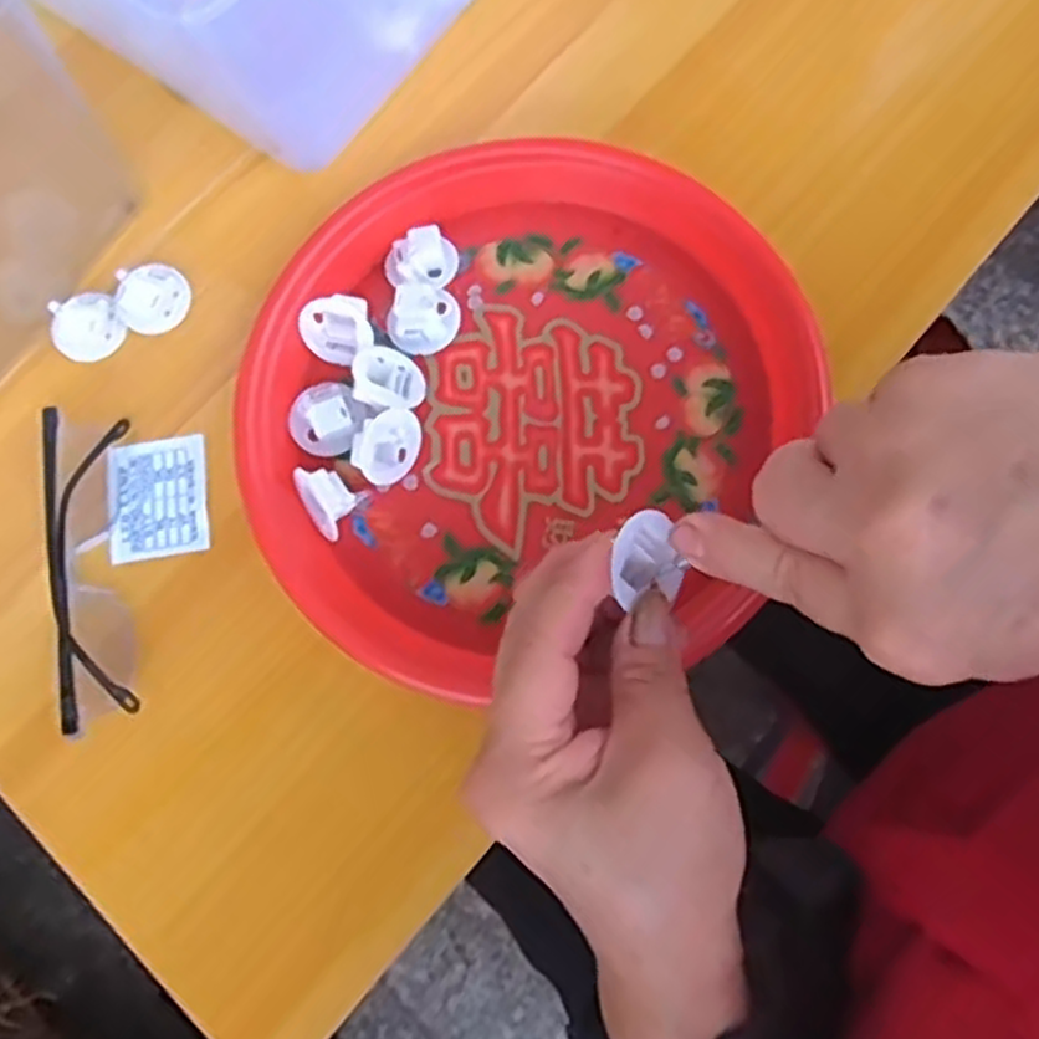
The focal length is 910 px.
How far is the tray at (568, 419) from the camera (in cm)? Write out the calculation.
Endpoints: (276, 577), (758, 229)
Physical size ≈ 25.3 cm
Apparent size = sqrt((758 - 276)^2 + (577 - 229)^2) = 594 px
Distance = focal length * physical size / apparent size = 910 * 25.3 / 594 = 38.8 cm
